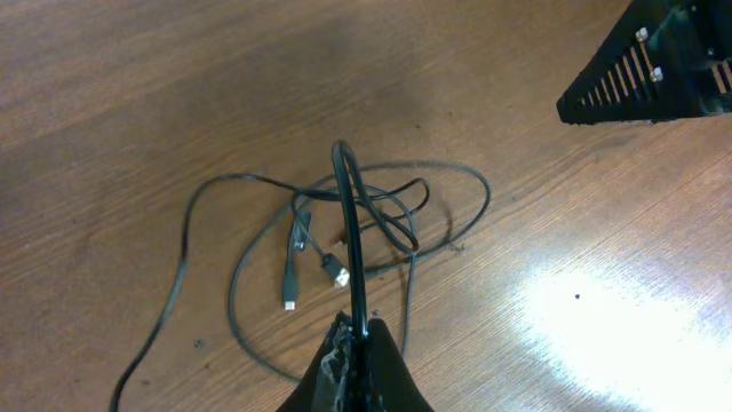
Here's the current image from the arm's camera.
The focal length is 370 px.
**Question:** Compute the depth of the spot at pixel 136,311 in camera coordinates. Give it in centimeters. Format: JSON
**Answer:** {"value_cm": 29.9}

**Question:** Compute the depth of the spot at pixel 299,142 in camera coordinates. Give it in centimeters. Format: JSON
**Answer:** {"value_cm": 35.3}

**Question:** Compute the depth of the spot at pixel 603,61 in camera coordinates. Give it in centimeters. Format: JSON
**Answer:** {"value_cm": 20.1}

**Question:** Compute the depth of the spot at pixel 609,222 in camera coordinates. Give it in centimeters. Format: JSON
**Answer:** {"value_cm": 38.9}

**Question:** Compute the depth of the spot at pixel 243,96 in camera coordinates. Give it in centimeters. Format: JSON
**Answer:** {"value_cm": 35.5}

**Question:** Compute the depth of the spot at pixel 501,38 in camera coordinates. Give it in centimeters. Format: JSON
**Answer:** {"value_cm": 42.0}

